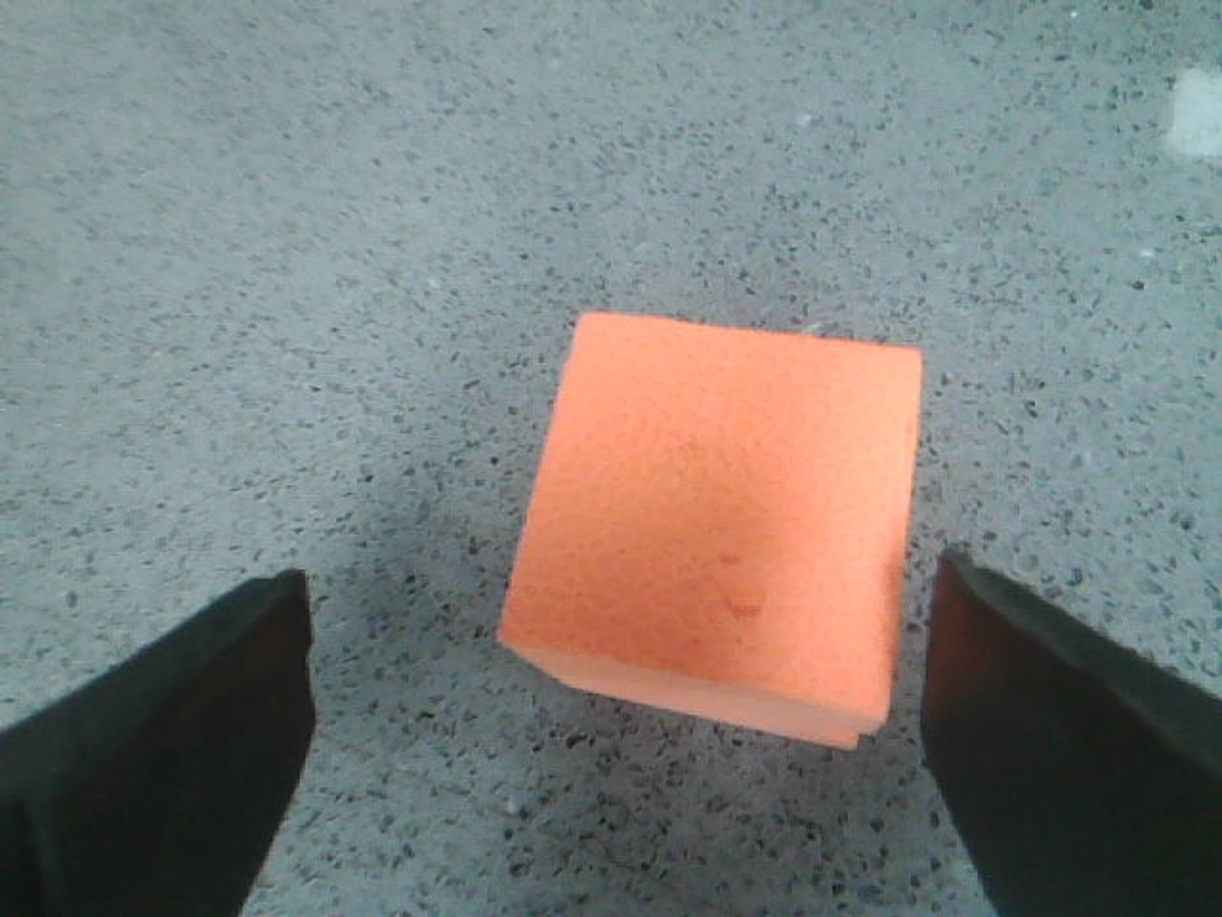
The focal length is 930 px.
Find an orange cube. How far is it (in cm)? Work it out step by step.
Pixel: (711, 564)
Endpoints: (537, 480), (904, 553)
Size in pixels = sqrt((904 - 537)^2 + (553 - 480)^2) = 374 px
Real size: about 5.9 cm
Distance = focal length * real size / size in pixels = 930 * 5.9 / 374 = 14.7 cm
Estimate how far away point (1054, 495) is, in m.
0.201
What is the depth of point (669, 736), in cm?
19.6
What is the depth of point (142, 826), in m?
0.072
